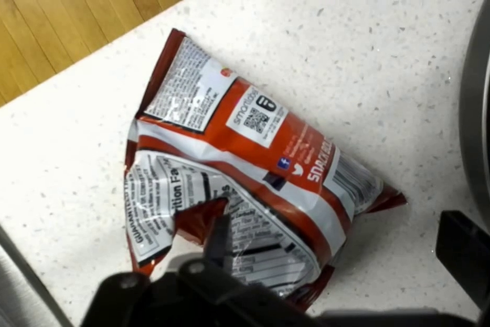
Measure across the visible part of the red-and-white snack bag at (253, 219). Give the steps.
Real size ≈ 12.3 cm
Opposite edges: (130, 130), (330, 275)
Size in the image = √((330 − 130)² + (275 − 130)²) = 247 px
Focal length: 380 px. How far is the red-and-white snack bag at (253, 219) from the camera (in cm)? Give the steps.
Depth = focal length × real size / size in the image = 380 × 12.3 / 247 = 18.9 cm
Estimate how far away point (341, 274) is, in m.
0.236
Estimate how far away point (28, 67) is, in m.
1.103
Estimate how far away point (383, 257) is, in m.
0.233
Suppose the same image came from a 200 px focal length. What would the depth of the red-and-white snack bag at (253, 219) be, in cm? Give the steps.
Depth = focal length × real size / size in the image = 200 × 12.3 / 247 = 10.0 cm
